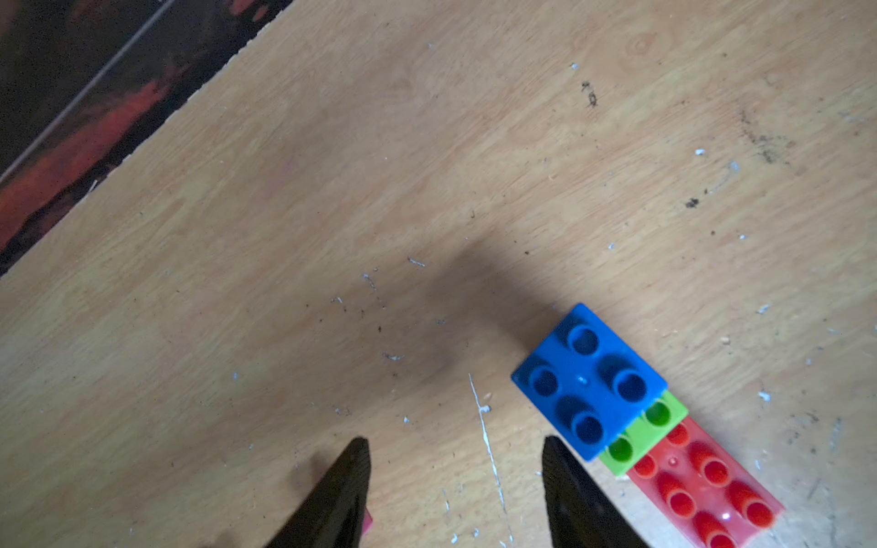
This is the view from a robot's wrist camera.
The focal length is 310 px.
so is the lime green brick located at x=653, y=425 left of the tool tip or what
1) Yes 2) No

2

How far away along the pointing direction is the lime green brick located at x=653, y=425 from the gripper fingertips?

6 millimeters

